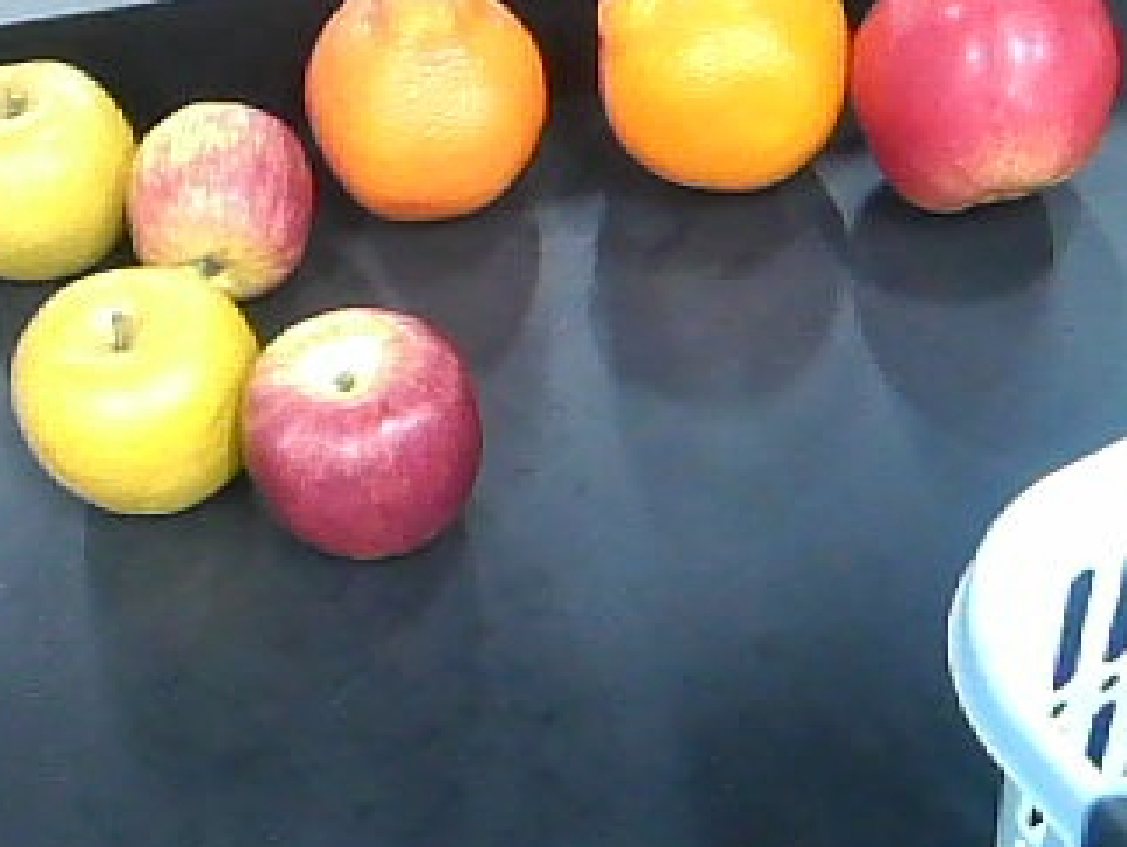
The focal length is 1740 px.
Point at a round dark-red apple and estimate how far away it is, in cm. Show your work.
Position in the image: (985, 61)
Endpoints: (851, 104), (1118, 47)
Size in pixels = √((1118 - 851)² + (104 - 47)²) = 273 px
Physical size ≈ 9.3 cm
Depth = focal length · physical size / size in pixels = 1740 · 9.3 / 273 = 59.3 cm
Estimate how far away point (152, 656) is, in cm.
55.5
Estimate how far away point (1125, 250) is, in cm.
64.4
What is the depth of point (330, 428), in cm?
53.0
